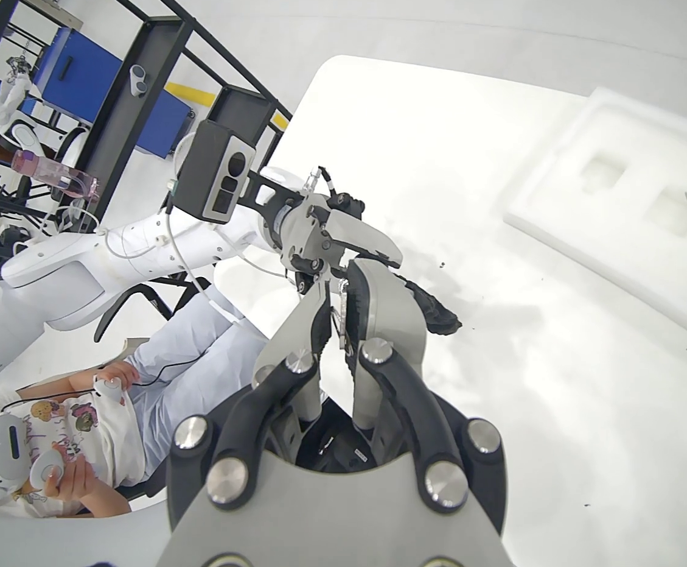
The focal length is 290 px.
Can you tell if the foam tray at x=625, y=153 is closer to the camera than the spot at pixel x=51, y=27? (Y/N)
Y
At what distance from the camera does the spot at pixel x=563, y=31 appear (cm)?
99.2 cm
How much extra depth does the spot at pixel x=147, y=92 have over the spot at pixel x=567, y=417 (cm)?
40.7 cm
Tell me the distance between the camera and the spot at pixel x=62, y=358. (in cm)
246.5 cm
Estimate the camera's range to the spot at pixel x=373, y=232. (in cm)
21.5 cm
